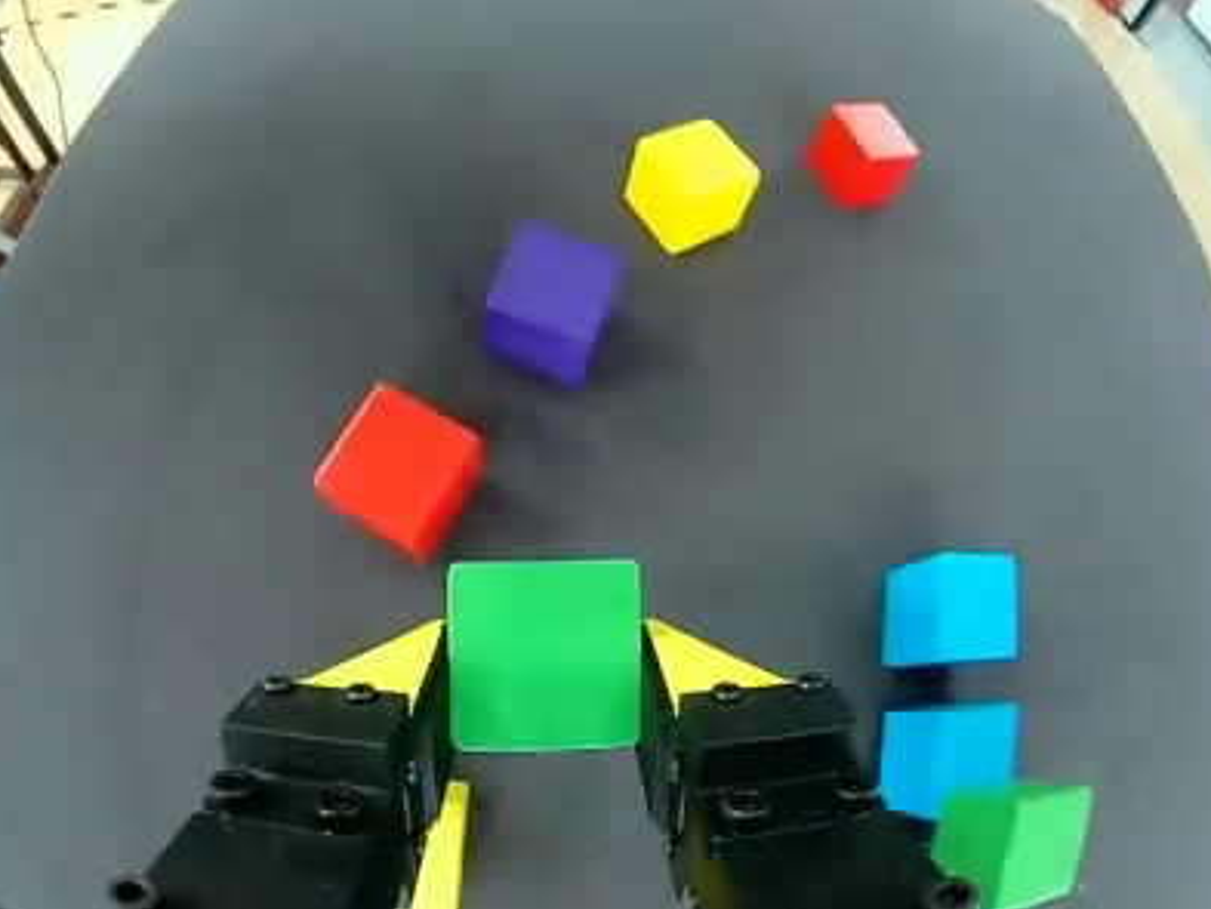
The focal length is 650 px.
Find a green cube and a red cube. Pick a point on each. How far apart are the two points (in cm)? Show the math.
Green cube: pixel (543, 651), depth ≈ 9.5 cm
Red cube: pixel (399, 466), depth ≈ 14.6 cm
Offset across the image ≈ 4.2 cm
Depth offset = 14.6 - 9.5 = 5.1 cm
Total distance = sqrt(offset across the image^2 + depth offset^2) = sqrt(4.2^2 + 5.1^2) = 6.6 cm
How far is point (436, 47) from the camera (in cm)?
25.2
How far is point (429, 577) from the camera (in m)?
0.165
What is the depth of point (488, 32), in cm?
26.0
